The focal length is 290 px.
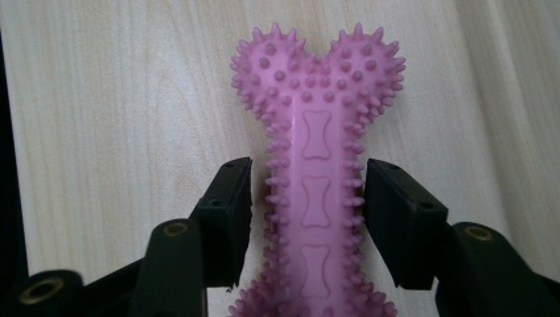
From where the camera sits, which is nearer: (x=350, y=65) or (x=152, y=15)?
(x=350, y=65)

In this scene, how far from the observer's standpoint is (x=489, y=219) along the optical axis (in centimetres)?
11.2

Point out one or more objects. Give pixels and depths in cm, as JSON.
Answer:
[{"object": "toy bone", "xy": [317, 152], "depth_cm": 8.7}]

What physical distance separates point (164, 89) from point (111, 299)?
0.279ft

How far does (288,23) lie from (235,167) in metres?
0.070

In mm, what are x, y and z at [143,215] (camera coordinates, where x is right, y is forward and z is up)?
(-55, 116, -24)

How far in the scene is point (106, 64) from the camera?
0.400ft

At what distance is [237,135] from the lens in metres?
0.118

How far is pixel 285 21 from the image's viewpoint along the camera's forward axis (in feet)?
0.397

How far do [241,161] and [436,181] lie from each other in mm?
79

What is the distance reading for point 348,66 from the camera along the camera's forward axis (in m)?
0.090

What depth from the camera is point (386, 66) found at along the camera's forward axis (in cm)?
8.3

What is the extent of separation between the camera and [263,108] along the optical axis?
0.082 m

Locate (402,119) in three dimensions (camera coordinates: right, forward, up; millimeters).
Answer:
(50, 116, 16)

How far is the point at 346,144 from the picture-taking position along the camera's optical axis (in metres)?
0.084

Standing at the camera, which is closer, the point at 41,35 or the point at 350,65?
the point at 350,65

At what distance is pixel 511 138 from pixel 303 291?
0.105 m

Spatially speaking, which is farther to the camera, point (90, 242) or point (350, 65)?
point (90, 242)
